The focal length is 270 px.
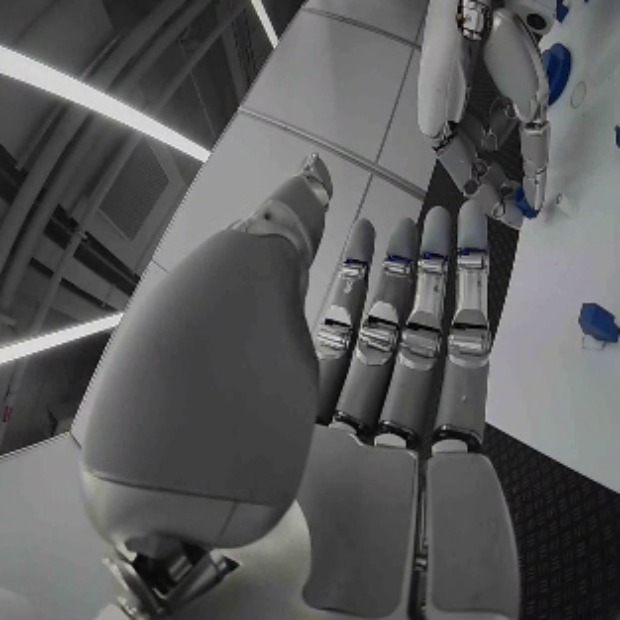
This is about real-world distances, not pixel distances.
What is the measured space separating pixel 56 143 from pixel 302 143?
5.143 feet

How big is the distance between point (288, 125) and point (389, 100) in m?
0.563

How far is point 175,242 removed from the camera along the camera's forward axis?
1135 mm

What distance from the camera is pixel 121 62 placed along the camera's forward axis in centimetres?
119.7

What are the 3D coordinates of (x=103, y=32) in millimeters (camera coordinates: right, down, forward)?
(-1539, -1661, 1197)

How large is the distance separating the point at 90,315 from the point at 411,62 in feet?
10.980

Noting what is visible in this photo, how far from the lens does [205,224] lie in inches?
45.18

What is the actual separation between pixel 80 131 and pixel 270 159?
1.503m

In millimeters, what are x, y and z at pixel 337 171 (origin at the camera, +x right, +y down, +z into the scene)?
(138, -516, 1194)

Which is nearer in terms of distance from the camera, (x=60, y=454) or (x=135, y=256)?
(x=60, y=454)

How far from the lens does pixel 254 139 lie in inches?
48.58

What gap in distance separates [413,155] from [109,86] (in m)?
2.082

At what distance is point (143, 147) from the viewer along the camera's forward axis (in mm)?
2034

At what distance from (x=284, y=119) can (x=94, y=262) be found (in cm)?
221.7

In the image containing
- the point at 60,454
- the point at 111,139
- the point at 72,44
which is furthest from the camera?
the point at 111,139

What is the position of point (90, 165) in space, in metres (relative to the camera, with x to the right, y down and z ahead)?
(-1.773, -0.901, 1.581)

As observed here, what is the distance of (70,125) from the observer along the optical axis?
3.610ft

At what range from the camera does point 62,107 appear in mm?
1090

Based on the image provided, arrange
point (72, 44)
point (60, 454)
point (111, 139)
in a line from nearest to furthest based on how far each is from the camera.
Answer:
point (60, 454) → point (72, 44) → point (111, 139)

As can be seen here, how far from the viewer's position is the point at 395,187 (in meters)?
1.180

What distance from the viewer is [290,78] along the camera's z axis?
4.191 feet

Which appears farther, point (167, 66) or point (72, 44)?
point (167, 66)

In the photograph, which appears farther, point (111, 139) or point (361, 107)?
point (111, 139)
